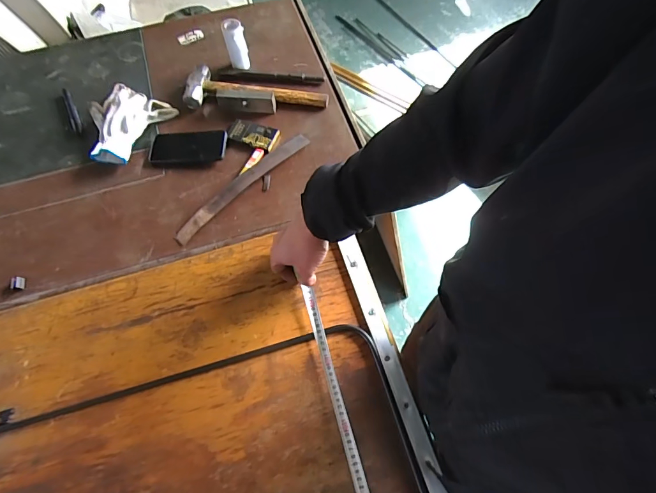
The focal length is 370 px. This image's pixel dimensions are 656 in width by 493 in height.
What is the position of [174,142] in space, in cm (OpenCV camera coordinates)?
(-32.1, -21.8, 77.8)

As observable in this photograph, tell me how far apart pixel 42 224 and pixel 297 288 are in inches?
20.40

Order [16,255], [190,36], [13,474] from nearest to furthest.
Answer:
[13,474] → [16,255] → [190,36]

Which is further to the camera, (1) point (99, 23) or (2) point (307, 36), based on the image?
(1) point (99, 23)

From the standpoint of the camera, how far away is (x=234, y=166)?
753mm

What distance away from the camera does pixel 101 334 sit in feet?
2.053

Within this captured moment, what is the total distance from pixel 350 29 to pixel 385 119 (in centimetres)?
64.0

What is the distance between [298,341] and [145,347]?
256mm

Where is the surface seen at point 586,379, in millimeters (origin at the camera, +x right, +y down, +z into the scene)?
(134, 69, 187)

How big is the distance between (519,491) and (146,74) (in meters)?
1.039

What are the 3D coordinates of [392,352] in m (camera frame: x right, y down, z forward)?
(0.104, 0.173, 0.593)

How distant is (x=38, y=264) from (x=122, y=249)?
0.148m

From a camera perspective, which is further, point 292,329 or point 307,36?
point 307,36

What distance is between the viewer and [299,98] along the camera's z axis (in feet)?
2.622

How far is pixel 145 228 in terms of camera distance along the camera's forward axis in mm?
710

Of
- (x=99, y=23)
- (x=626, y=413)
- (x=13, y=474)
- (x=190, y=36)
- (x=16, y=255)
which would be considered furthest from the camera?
(x=99, y=23)

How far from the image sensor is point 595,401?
184 mm

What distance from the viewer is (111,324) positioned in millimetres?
633

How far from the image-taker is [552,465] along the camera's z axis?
23.0 cm

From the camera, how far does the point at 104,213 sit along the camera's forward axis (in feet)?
2.388

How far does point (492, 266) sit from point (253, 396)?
464 millimetres

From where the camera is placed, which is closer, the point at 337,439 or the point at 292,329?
the point at 337,439

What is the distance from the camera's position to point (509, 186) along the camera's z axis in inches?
8.97
